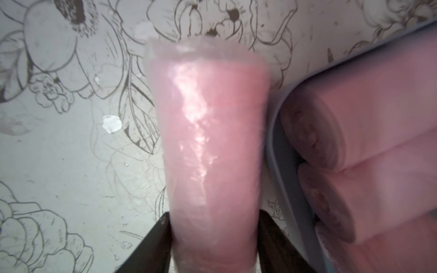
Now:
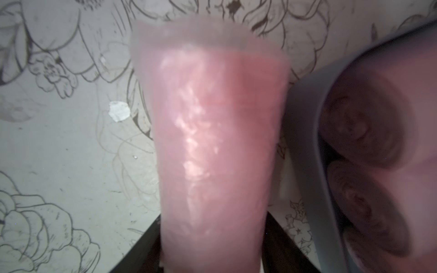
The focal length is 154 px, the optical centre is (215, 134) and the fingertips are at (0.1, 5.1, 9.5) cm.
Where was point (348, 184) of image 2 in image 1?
[312, 184]
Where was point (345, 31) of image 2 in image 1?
[306, 54]
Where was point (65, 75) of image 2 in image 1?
[62, 93]
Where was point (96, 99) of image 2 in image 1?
[90, 114]
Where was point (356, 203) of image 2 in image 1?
[319, 200]
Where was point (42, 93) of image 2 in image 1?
[41, 109]
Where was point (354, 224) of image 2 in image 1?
[320, 219]
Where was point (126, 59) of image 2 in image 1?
[118, 78]
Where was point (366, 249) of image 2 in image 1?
[330, 241]
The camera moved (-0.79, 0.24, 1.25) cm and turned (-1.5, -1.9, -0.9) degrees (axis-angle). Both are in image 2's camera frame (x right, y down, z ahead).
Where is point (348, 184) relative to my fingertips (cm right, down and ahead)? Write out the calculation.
In image 1: (312, 184)
Lens distortion: small
Corrected for the turn = (312, 184) rotated by (1.5, 1.9, 0.9) degrees = (318, 182)
Parallax in x = 318 - 348 = -30 px
Pixels from centre = 318 - 215 = 103 px
Depth = (focal length * move right - pixels from centre * move ahead) / parallax = (154 * (-0.79) - 103 * 1.25) / (-30) = (-121.66 - 128.75) / (-30) = -250.41 / (-30) = 8.3 cm
Right of the camera = (x - centre x) * depth / focal length = (348 - 215) * 8.3 / 154 = 7.2 cm
Down from the camera = (y - centre y) * depth / focal length = (184 - 134) * 8.3 / 154 = 2.7 cm
From the fingertips = (right, down, depth) - fingertips = (7.2, 2.7, 8.3) - (0.1, 5.1, 9.5) = (7.1, -2.4, -1.2) cm
If I closed now, would that point be between the fingertips? no
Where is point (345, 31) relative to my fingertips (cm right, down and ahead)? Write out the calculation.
In image 1: (306, 54)
Lens distortion: small
Corrected for the turn = (306, 54) rotated by (1.5, 1.9, 0.9) degrees = (316, 49)
Parallax in x = 316 - 345 = -29 px
Pixels from centre = 316 - 215 = 101 px
Depth = (focal length * move right - pixels from centre * move ahead) / parallax = (154 * (-0.79) - 101 * 1.25) / (-29) = (-121.66 - 126.25) / (-29) = -247.91 / (-29) = 8.5 cm
Right of the camera ~ 7.3 cm
Down from the camera ~ -5.4 cm
From the fingertips = (right, down, depth) - fingertips = (7.3, -5.4, 8.5) - (0.1, 5.1, 9.5) = (7.2, -10.5, -1.0) cm
If I closed now, would that point be between the fingertips? no
